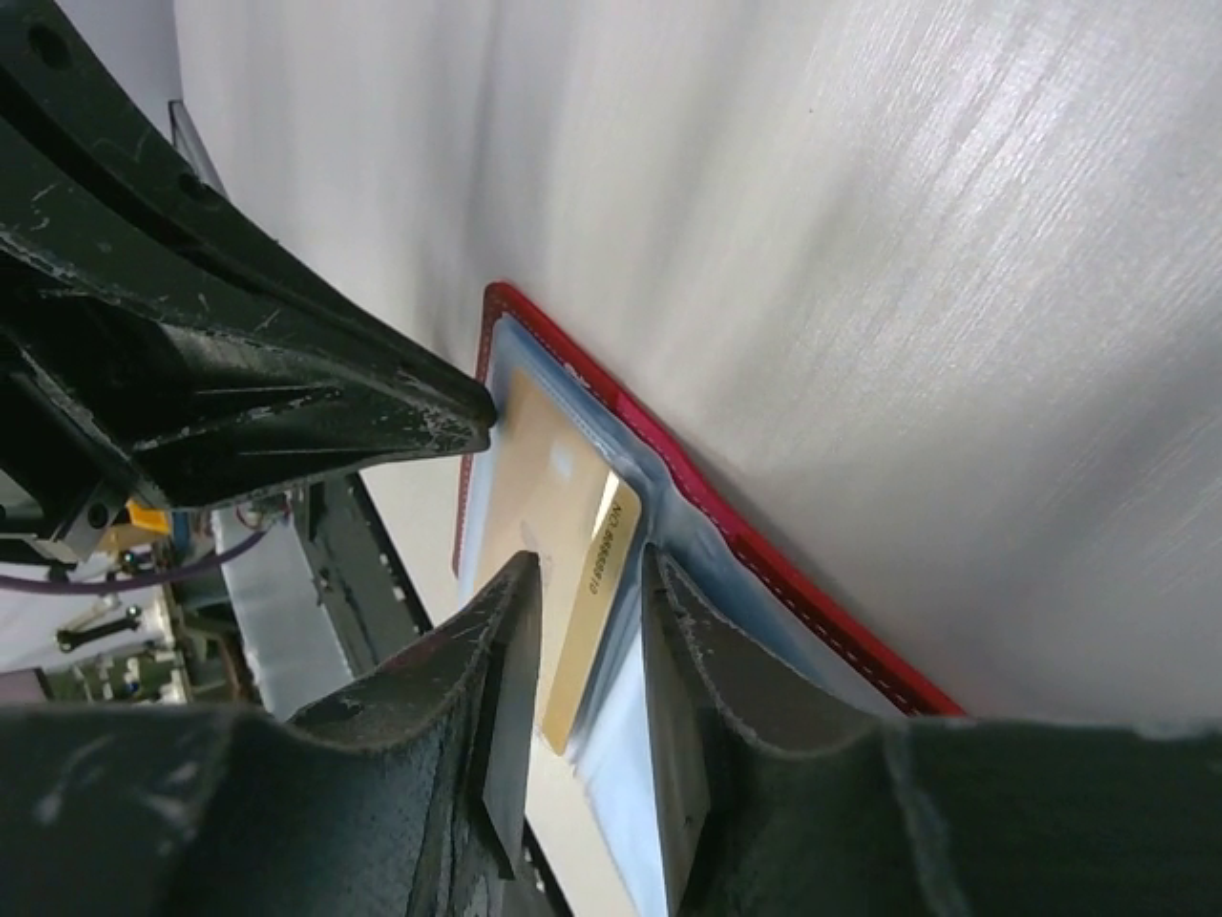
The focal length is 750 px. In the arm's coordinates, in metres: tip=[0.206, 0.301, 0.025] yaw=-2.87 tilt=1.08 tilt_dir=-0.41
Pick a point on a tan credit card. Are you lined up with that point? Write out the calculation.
Tan credit card: at (558, 505)
Where the gripper would land, going straight down: (621, 558)
Error right in the image: about -0.025 m
Error up in the image: about 0.005 m
Image right, in the arm's axes = (cos(yaw), sin(yaw)) = (cos(-2.87), sin(-2.87)) = (-0.963, -0.268)
Image up, in the arm's axes = (-sin(yaw), cos(yaw)) = (0.268, -0.963)
Move = error right * image right + error up * image up = -0.025 * (-0.963, -0.268) + 0.005 * (0.268, -0.963) = (0.025, 0.002) m
New position = tip + move = (0.206, 0.301) + (0.025, 0.002) = (0.231, 0.303) m
Distance to move = sqrt(0.025^2 + 0.002^2) = 0.025 m
Lined up (within 0.02 m)? 0.025 >= 0.02, so no
